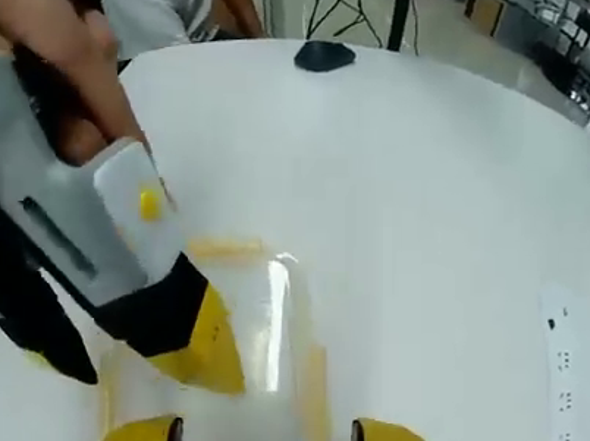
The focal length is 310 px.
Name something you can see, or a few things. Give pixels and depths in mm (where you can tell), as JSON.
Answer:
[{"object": "white power strip", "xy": [559, 393]}, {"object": "container", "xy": [251, 394], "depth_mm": 188}]

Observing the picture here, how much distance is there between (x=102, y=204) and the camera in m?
0.051

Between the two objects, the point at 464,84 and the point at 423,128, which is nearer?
the point at 423,128

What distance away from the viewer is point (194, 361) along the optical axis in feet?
0.256

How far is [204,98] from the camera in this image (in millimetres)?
382

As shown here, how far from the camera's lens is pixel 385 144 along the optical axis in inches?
13.42

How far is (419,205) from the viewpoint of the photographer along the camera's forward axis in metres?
0.293

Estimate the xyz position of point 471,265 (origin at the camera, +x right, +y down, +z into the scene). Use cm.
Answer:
(16.9, 3.6, 25.9)

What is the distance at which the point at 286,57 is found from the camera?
0.457 meters

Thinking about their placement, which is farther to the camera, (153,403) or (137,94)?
(137,94)

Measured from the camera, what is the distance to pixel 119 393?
17.8cm

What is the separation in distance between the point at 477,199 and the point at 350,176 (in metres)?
0.151

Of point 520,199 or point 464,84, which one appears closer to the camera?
point 520,199

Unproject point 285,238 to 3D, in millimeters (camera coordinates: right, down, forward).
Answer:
(-8, 15, 262)

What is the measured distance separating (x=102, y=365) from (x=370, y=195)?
11.13 inches

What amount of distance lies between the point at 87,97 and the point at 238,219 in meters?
0.215

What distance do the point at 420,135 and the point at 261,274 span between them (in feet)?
0.874

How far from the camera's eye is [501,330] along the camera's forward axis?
0.223m
